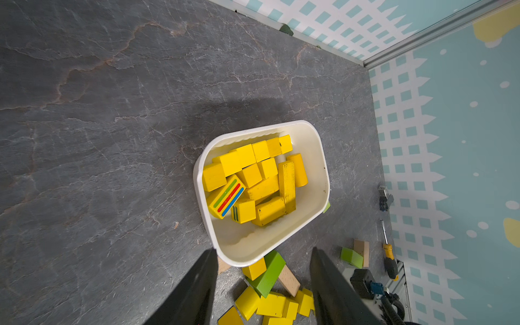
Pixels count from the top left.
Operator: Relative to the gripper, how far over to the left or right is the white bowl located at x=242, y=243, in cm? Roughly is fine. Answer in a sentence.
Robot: Measured left/right from the fingertips, the white bowl located at x=242, y=243 sits 3cm to the left.
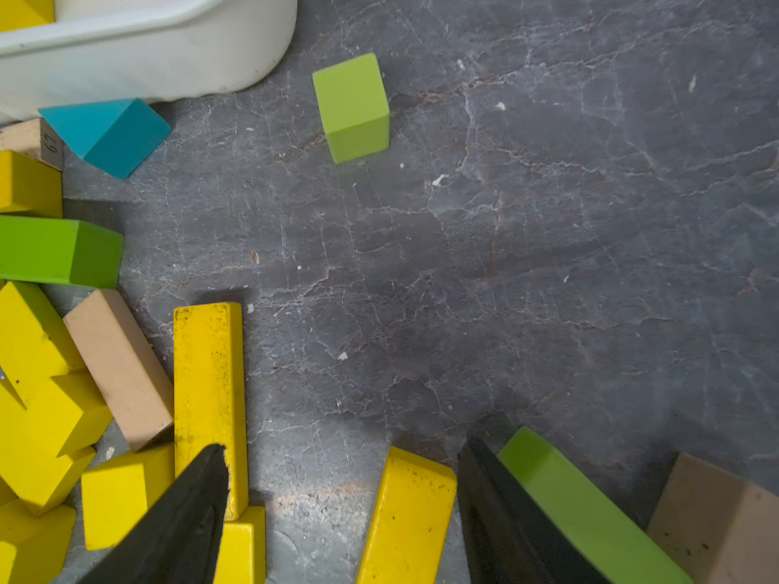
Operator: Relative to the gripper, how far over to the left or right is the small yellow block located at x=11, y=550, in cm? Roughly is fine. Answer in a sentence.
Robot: Measured left/right from the fingertips, the small yellow block located at x=11, y=550 sits 14cm to the left.
